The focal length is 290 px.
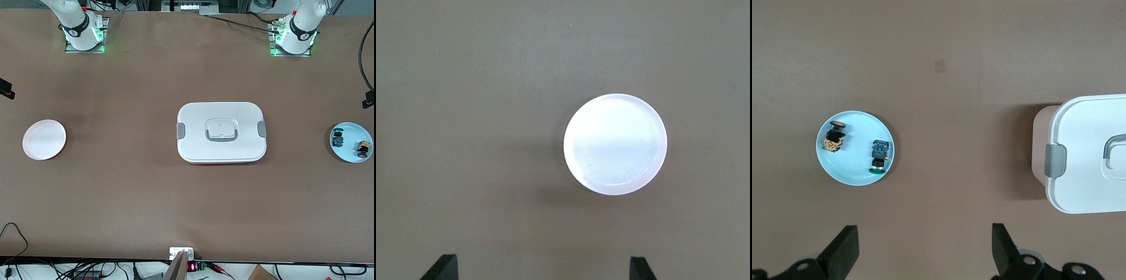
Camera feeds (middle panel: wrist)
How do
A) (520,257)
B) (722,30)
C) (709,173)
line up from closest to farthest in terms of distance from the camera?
(722,30) < (709,173) < (520,257)

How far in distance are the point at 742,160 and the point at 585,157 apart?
11.49 inches

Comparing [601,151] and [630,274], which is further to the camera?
[601,151]

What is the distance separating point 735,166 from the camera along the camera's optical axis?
0.535 metres

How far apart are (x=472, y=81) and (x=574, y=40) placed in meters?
0.196

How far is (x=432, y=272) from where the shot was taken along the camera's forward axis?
0.416ft

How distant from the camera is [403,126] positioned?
0.547 metres

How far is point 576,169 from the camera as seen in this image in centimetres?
53.5

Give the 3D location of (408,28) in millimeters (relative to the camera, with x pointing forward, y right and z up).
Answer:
(523, -269, 195)

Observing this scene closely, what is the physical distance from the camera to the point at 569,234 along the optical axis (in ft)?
1.853

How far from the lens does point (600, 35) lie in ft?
1.682

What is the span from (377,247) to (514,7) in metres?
0.538

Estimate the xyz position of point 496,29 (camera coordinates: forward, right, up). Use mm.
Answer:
(517, -116, 191)

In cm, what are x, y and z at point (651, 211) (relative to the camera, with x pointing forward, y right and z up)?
(55.3, 16.9, -13.8)

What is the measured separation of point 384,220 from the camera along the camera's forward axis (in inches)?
22.60

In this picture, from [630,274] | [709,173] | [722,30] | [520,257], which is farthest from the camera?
[520,257]

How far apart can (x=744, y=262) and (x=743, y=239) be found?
0.160 feet

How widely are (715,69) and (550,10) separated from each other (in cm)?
30.3

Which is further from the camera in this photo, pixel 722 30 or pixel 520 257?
pixel 520 257

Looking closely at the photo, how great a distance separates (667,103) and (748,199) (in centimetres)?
24.5

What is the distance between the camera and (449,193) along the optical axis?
1.844 feet

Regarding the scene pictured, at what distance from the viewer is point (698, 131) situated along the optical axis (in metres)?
0.529

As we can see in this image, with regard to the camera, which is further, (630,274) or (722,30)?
(722,30)
